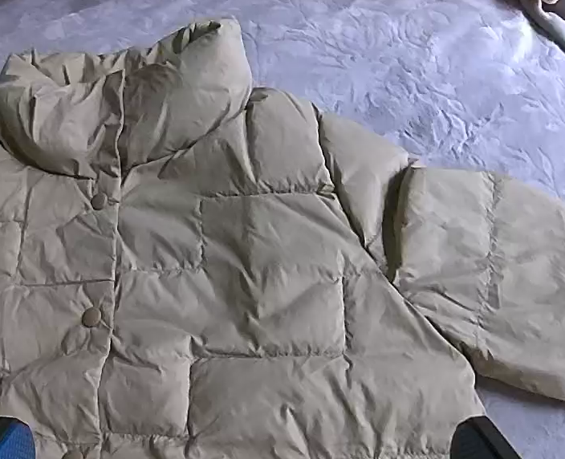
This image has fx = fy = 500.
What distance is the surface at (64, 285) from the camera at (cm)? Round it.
32
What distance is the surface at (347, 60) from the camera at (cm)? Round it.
44
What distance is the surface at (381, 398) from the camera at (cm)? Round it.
27
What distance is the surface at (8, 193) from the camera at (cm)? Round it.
35
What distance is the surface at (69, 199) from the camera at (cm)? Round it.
35
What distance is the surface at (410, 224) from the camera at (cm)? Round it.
33
